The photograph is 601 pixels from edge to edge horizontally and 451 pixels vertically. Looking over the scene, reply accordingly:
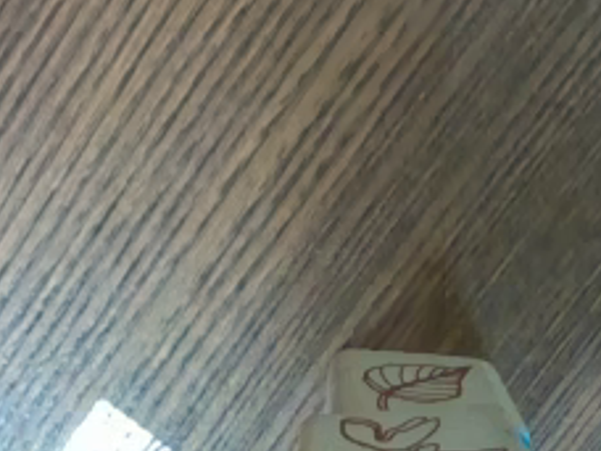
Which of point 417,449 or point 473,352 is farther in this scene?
point 473,352

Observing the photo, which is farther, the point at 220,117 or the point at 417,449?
the point at 220,117

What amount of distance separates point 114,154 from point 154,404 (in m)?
0.044

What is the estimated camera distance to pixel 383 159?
0.146m

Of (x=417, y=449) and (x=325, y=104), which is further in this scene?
(x=325, y=104)

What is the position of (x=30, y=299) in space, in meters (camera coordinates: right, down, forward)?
(-0.044, 0.013, 0.153)

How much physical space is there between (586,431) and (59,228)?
0.100 metres

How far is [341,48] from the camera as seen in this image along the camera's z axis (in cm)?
14.2

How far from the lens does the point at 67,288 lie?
0.152m

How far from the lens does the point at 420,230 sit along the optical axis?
0.148 m

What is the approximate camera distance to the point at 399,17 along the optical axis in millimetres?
141

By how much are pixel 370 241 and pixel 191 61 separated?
0.042 m

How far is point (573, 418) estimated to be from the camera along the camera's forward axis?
0.153 metres

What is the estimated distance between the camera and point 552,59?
14.1cm

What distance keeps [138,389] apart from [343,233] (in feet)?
0.148

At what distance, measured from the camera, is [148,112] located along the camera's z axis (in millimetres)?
146

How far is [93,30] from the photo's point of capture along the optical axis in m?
0.144

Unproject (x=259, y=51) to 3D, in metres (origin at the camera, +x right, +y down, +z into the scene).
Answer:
(-0.006, -0.028, 0.143)

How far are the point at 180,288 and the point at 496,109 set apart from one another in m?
0.062

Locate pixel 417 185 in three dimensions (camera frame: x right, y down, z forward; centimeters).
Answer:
(2.0, -0.7, 14.6)

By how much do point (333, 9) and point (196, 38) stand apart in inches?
0.88
